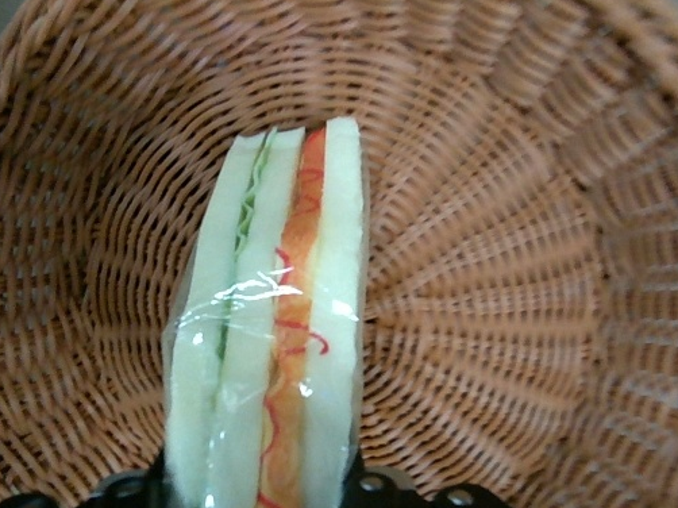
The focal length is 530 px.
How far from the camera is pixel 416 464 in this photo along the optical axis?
0.217 meters

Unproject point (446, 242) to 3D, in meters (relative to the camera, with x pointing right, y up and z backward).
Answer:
(0.041, 0.004, -0.201)

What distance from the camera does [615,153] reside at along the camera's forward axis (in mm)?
178

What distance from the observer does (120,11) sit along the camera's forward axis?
0.177 m

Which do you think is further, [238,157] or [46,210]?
[46,210]

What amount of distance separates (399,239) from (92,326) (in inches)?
5.58

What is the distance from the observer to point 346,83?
0.200m

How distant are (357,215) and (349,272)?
2.0cm

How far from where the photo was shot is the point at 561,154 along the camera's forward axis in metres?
0.194

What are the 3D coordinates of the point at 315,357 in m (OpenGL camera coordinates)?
(-0.006, -0.027, -0.135)

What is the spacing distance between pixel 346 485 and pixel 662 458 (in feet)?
0.417

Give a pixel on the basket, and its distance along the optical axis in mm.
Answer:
[543,276], 200 mm

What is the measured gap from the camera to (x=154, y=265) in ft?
0.730

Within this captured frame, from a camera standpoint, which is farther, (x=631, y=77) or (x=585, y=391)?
(x=585, y=391)

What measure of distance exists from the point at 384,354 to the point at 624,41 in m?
0.134

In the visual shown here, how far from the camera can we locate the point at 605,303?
20.1 cm

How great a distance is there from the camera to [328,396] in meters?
0.131

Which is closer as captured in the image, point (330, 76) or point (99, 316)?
point (330, 76)
